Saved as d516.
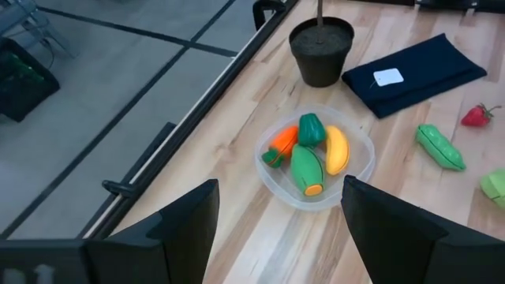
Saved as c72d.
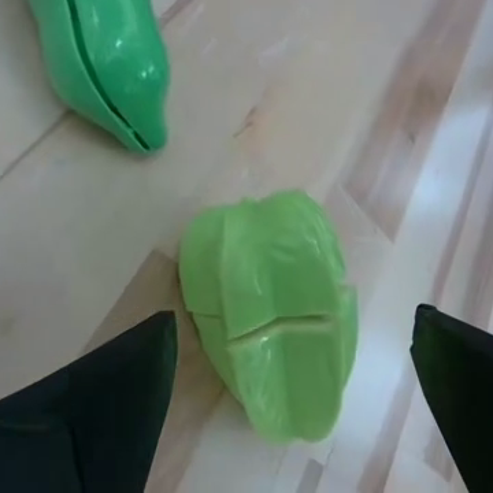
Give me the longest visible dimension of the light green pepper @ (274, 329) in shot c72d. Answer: 7 centimeters
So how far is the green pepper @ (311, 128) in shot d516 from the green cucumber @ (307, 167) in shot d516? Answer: 7 centimeters
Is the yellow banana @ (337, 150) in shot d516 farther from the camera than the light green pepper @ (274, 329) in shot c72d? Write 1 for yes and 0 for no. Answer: 1
